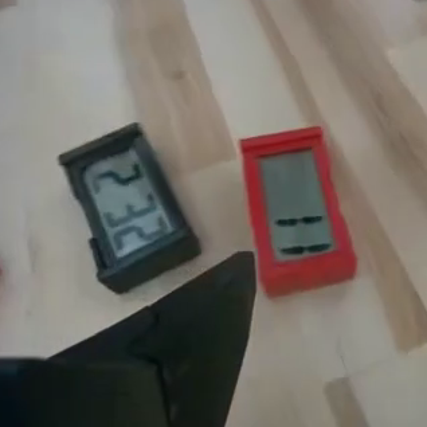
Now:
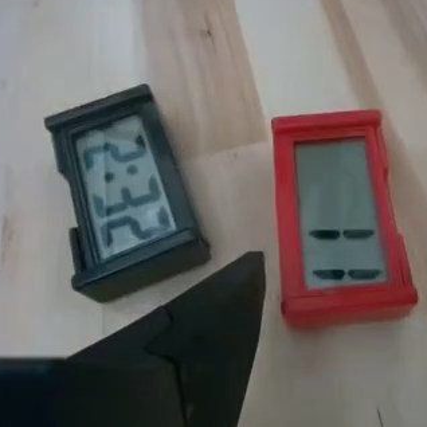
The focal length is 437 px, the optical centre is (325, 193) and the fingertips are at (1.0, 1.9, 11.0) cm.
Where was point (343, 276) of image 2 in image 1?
[303, 251]
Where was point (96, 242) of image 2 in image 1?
[110, 247]
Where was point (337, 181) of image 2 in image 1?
[293, 183]
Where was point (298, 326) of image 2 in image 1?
[272, 289]
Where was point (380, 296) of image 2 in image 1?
[331, 262]
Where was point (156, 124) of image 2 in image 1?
[147, 153]
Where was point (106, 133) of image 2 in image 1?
[108, 163]
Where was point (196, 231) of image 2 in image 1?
[188, 230]
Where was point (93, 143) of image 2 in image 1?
[98, 172]
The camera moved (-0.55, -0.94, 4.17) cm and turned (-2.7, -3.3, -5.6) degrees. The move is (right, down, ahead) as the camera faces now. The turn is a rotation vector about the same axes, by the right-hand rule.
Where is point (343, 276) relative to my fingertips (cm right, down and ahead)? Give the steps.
Match in image 1: (303, 251)
Lens distortion: small
Without the rotation = (303, 251) rotated by (2.7, 3.3, 5.6) degrees = (324, 229)
Disparity in y = 229 − 276 = -47 px
Pixels from centre = 229 − 193 = 36 px
Depth = (focal length × move down − pixels from centre × move ahead) ÷ disparity = (437 × (-0.94) − 36 × 4.17) ÷ (-47) = (-410.78 − 150.12) ÷ (-47) = -560.9 ÷ (-47) = 11.9 cm
Right of the camera = (x − centre x) × depth ÷ focal length = (343 − 325) × 11.9 ÷ 437 = 0.5 cm
Down from the camera = (y − centre y) × depth ÷ focal length = (276 − 193) × 11.9 ÷ 437 = 2.3 cm
From the fingertips = (right, down, depth) − fingertips = (0.5, 2.3, 11.9) − (1.0, 1.9, 11.0) = (-0.5, 0.4, 0.9) cm
Is that point where the fingertips would close? maybe
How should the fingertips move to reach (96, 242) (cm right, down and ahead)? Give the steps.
Match in image 1: (110, 247)
Lens distortion: small
Without the rotation = (110, 247) rotated by (2.7, 3.3, 5.6) degrees = (138, 206)
Disparity in x = 138 − 96 = 42 px
Pixels from centre = 138 − 325 = -187 px
Depth = (focal length × move right − pixels from centre × move ahead) ÷ disparity = (437 × (-0.55) − (-187) × 4.17) ÷ 42 = (-240.35 − (-779.79)) ÷ 42 = 539.44 ÷ 42 = 12.8 cm
Right of the camera = (x − centre x) × depth ÷ focal length = (96 − 325) × 12.8 ÷ 437 = -6.7 cm
Down from the camera = (y − centre y) × depth ÷ focal length = (242 − 193) × 12.8 ÷ 437 = 1.4 cm
From the fingertips = (right, down, depth) − fingertips = (-6.7, 1.4, 12.8) − (1.0, 1.9, 11.0) = (-7.7, -0.5, 1.8) cm
Is that point where the fingertips would close? no
